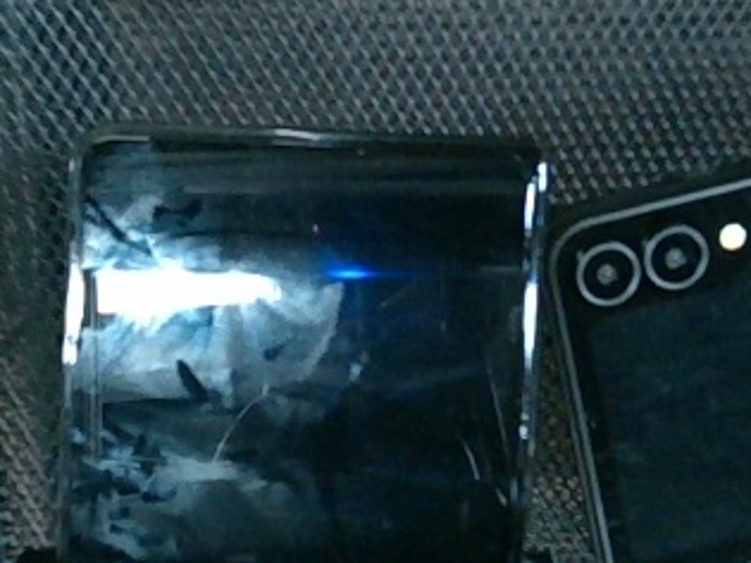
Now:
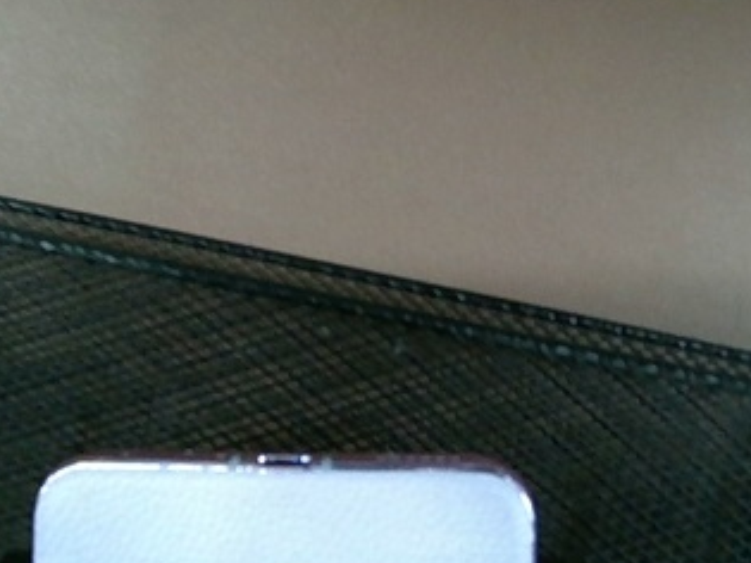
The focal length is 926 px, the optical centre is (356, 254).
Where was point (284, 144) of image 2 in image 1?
out of view
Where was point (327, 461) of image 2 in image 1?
moved
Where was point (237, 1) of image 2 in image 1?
out of view
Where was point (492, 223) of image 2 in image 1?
out of view
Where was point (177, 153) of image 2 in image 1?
out of view
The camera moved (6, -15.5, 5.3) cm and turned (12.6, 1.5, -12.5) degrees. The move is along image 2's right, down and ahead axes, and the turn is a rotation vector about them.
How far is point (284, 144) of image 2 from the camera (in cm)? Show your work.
In image 1: out of view, so can't triangulate
Estimated depth ≈ 24.2 cm
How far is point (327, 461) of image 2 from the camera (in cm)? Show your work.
In image 1: it moved, so can't triangulate
Estimated depth ≈ 13.6 cm
